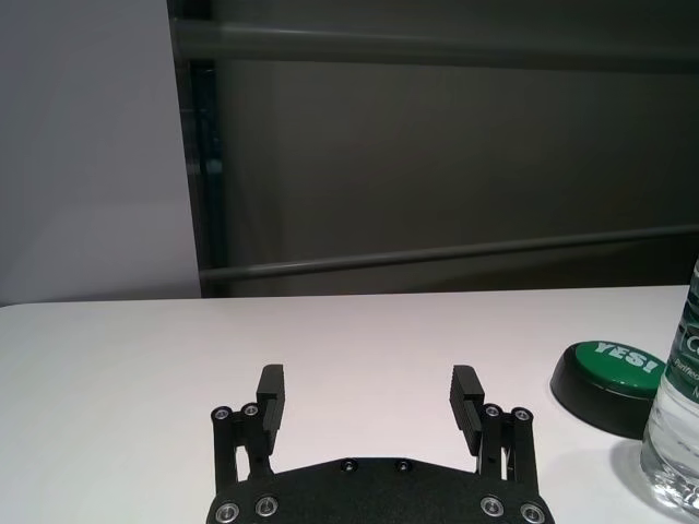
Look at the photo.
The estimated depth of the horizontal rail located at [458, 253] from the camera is 74.8 cm.
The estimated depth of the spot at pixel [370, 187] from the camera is 89.0 cm.
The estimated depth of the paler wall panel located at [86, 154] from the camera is 45.3 cm.
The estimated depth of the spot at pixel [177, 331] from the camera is 43.0 cm.
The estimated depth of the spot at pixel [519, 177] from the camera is 95.5 cm.
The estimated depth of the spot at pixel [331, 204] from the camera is 88.6 cm.
